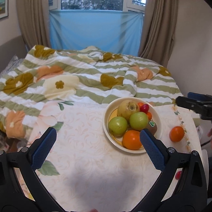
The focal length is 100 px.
Taking the spot at pixel x=64, y=126 as the reference, how far behind it is the spot at pixel x=48, y=40 in depth in centimeters?

68.7 centimeters

How far into the scene is the table at x=83, y=130, counting from the camera in centimeters?

29.8 centimeters

I need the actual distance from the table at x=83, y=130 to the spot at pixel x=106, y=165, not the on-screen one. Give it in centimeters.

12.9 centimeters

Can you estimate how far the spot at pixel x=64, y=126 is from the spot at pixel x=59, y=53 in centimeters?

84.3 centimeters

Order the spot at pixel x=102, y=70 and the spot at pixel x=77, y=46 by distance to the camera: which is closest?

the spot at pixel x=102, y=70

please estimate depth for the spot at pixel x=158, y=158
Give it in centimeters.

7.0 centimeters

Tell me how far it is between the spot at pixel x=77, y=46 and the spot at pixel x=48, y=40. Give it in centimeters.

45.3 centimeters

Which object has the greater depth, the spot at pixel x=59, y=53 or the spot at pixel x=106, y=165?

the spot at pixel x=59, y=53

